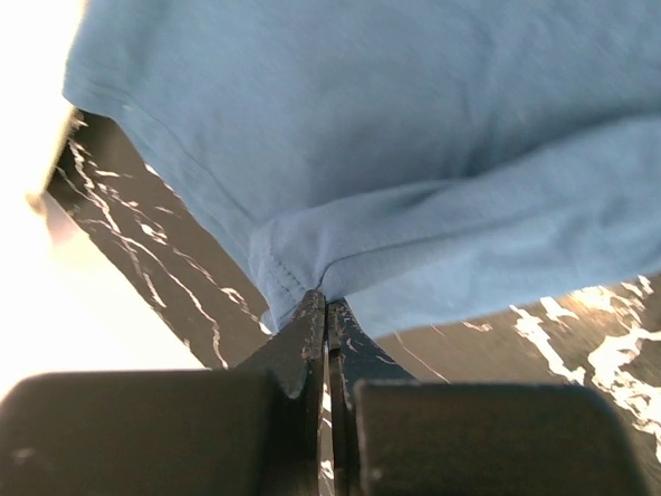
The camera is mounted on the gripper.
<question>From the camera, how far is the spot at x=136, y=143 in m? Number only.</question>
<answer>0.265</answer>
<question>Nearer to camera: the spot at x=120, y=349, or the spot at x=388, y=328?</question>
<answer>spot at x=388, y=328</answer>
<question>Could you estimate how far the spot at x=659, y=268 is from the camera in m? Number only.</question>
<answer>0.183</answer>
